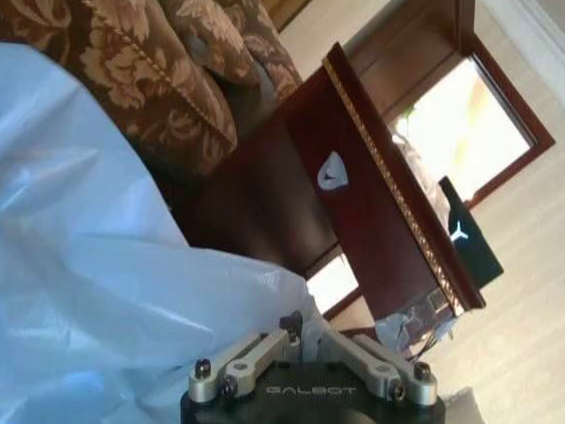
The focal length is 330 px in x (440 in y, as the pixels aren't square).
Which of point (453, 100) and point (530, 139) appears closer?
point (530, 139)

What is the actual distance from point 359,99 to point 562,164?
2.876 meters

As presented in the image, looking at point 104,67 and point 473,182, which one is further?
point 473,182

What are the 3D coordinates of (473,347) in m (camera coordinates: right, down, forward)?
(1.513, 0.803, 2.560)

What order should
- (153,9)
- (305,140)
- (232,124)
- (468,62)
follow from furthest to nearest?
(468,62)
(232,124)
(153,9)
(305,140)

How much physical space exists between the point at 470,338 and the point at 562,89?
173.0 cm

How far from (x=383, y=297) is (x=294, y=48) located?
8.218ft

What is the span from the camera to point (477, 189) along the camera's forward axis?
2.807 m

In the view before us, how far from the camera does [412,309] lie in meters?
0.562

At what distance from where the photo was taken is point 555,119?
8.824 ft

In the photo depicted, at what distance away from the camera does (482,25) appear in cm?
303.3

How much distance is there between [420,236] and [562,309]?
2.672m

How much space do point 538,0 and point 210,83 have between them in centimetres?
313.2

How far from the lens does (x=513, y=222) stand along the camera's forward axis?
8.682 feet

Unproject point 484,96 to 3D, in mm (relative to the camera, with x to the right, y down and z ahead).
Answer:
(1844, -788, 2966)

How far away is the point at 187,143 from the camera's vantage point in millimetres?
1056

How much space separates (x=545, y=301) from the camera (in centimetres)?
246.4

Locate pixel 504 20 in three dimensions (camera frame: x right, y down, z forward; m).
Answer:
(2.020, -1.306, 2.956)

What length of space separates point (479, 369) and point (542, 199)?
114.9 cm

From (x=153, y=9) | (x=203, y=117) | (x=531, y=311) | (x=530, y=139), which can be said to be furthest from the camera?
(x=530, y=139)

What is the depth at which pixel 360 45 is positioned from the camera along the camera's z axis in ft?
8.470

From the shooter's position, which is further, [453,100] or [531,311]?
[453,100]

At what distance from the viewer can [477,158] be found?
2.898m
